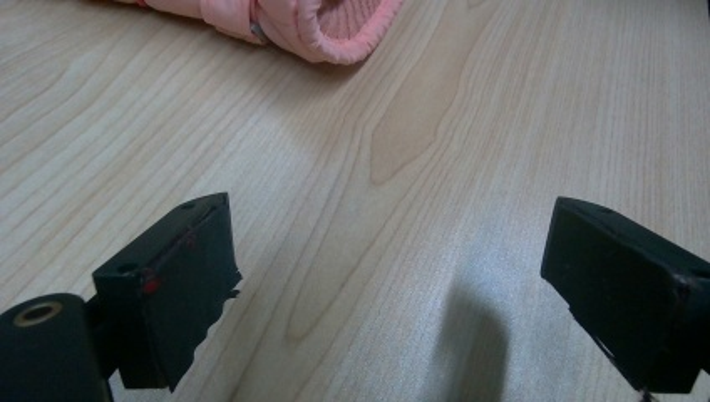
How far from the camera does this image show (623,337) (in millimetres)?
68

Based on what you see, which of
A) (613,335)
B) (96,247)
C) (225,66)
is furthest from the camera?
(225,66)

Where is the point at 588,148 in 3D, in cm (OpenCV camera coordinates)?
(9.6, -2.2, 14.9)

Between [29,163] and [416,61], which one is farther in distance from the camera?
[416,61]

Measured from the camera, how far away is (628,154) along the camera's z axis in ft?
0.49

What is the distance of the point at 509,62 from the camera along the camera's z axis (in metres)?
0.17

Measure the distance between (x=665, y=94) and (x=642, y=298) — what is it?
0.525 feet

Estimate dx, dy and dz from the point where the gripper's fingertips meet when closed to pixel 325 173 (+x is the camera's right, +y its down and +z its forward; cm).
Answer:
(-2.0, -1.7, 1.6)

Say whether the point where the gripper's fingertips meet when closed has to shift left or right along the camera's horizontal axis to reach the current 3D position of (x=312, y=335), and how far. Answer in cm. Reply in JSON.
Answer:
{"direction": "left", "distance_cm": 2.1}

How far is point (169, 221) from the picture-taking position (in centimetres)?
7.6

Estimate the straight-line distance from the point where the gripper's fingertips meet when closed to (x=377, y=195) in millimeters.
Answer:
17

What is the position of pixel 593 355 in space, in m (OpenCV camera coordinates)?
(0.070, 0.045, 0.105)

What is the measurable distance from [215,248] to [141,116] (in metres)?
0.08

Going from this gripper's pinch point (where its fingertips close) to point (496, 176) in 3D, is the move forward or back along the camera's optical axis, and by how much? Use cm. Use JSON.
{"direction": "forward", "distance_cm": 2.3}

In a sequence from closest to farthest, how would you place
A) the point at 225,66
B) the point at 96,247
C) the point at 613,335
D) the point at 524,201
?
the point at 613,335 < the point at 96,247 < the point at 524,201 < the point at 225,66

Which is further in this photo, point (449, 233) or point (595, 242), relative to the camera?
point (449, 233)

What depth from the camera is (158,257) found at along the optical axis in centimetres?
6.4

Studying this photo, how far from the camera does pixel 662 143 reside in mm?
154

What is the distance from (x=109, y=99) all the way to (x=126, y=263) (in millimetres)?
106

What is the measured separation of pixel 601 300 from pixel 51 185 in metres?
0.16

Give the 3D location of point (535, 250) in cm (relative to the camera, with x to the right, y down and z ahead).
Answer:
(6.0, 1.6, 12.2)

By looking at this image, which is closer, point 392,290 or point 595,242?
point 595,242

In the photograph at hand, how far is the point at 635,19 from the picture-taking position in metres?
0.20

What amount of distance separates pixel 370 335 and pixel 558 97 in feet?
0.44

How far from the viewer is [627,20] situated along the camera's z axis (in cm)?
20.1

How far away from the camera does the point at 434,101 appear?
0.504ft

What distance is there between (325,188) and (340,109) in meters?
0.04
